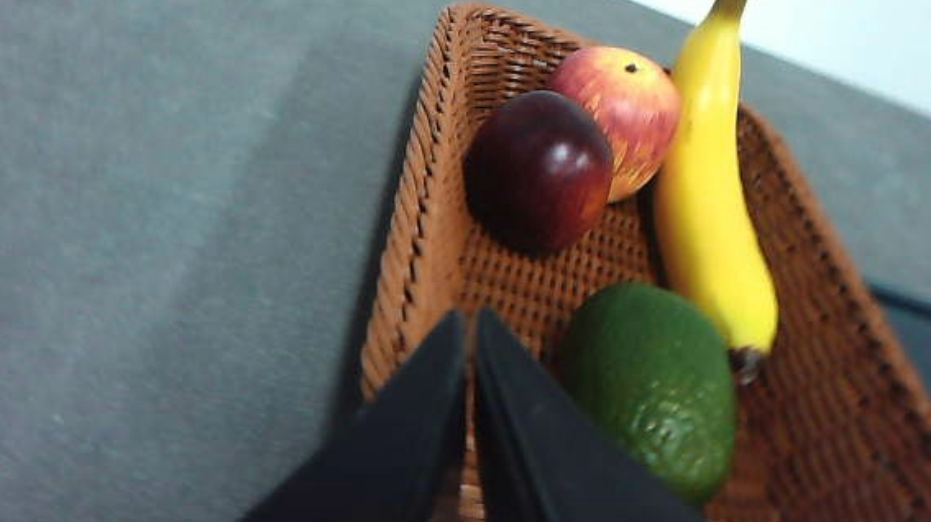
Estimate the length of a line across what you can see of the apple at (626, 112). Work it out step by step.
True size ≈ 6.8 cm
Endpoints: (592, 46), (656, 170)
Size in pixels = √((656 - 592)² + (170 - 46)²) = 140 px
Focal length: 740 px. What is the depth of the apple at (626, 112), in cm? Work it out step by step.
Distance from the camera = focal length · true size / size in pixels = 740 · 6.8 / 140 = 35.9 cm
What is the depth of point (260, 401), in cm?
23.3
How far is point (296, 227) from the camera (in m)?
0.299
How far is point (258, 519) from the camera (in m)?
0.070
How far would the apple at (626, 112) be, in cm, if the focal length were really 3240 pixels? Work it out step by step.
Distance from the camera = focal length · true size / size in pixels = 3240 · 6.8 / 140 = 157.4 cm
